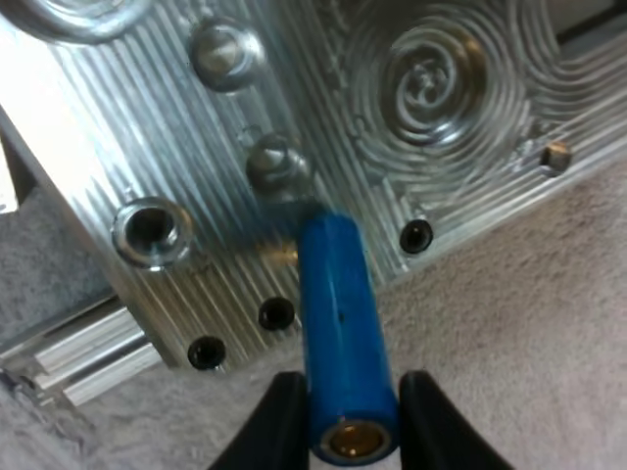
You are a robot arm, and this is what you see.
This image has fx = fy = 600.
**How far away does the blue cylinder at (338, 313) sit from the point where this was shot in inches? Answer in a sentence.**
In this image, the depth of the blue cylinder at (338, 313) is roughly 4.6 inches.

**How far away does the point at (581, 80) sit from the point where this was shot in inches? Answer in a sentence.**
In this image, the depth of the point at (581, 80) is roughly 6.8 inches.

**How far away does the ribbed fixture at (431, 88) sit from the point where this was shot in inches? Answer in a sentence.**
In this image, the depth of the ribbed fixture at (431, 88) is roughly 6.3 inches.

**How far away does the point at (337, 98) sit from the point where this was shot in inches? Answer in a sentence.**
In this image, the depth of the point at (337, 98) is roughly 6.0 inches.

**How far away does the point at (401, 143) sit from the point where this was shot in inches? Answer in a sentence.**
In this image, the depth of the point at (401, 143) is roughly 6.4 inches.

